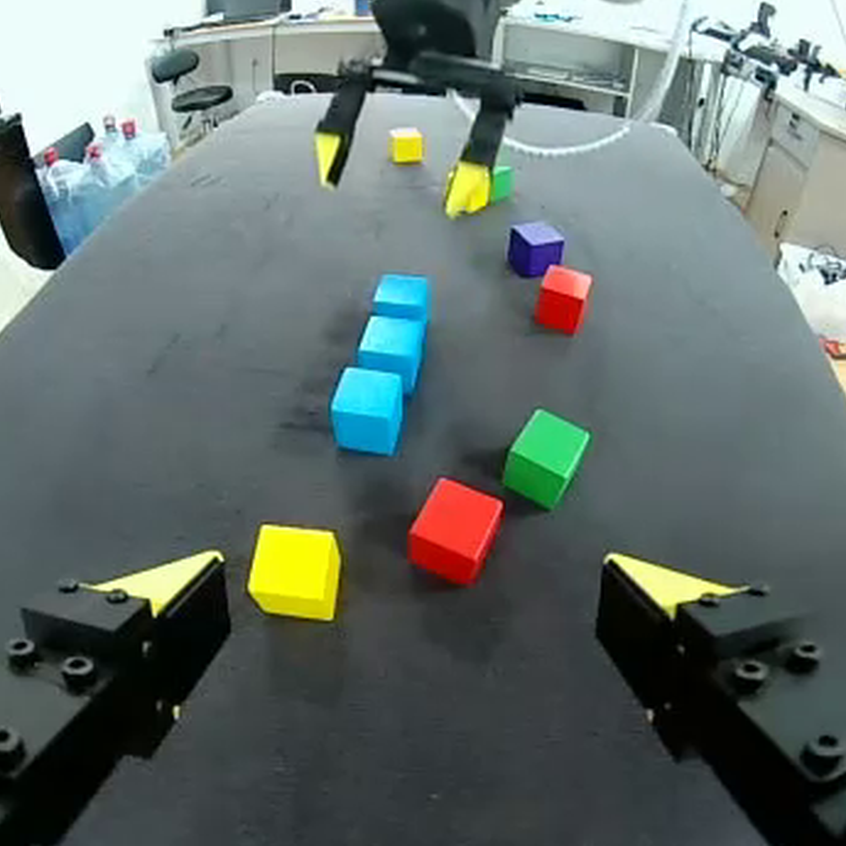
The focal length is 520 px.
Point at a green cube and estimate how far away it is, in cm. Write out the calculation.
Pixel: (545, 454)
Opposite edges: (525, 495), (563, 419)
Size in the image = √((563 - 525)² + (495 - 419)²) = 85 px
Physical size ≈ 4.1 cm
Distance = focal length × physical size / size in the image = 520 × 4.1 / 85 = 25.1 cm
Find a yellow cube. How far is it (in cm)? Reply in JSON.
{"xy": [295, 572], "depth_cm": 18.8}
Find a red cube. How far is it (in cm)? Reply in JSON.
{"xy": [454, 525], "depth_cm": 20.5}
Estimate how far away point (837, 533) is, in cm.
21.5
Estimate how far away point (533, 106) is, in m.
0.72
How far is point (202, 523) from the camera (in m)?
0.23
